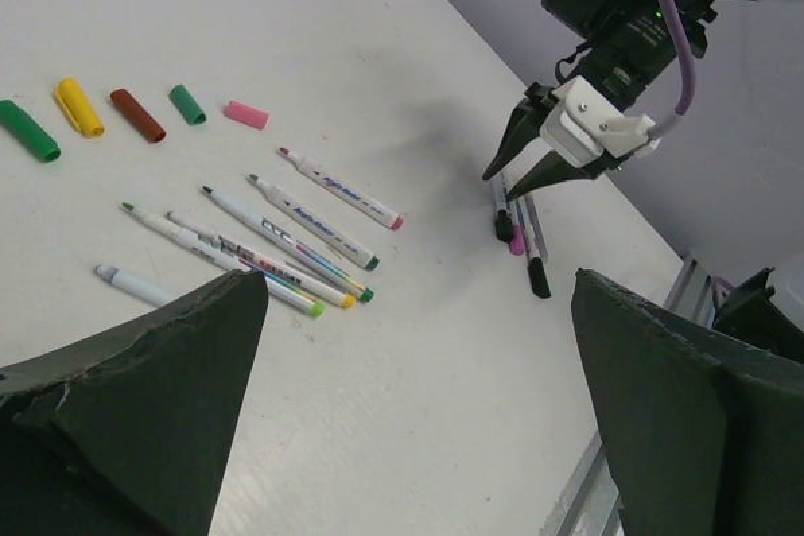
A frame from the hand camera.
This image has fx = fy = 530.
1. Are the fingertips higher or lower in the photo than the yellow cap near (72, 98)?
Lower.
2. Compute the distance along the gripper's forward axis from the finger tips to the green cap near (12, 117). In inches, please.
5.9 inches.
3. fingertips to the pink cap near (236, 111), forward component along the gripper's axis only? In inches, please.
9.3 inches.
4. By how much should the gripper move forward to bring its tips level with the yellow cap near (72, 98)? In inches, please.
7.2 inches.
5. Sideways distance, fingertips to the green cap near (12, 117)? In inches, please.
Left: 9.2 inches.
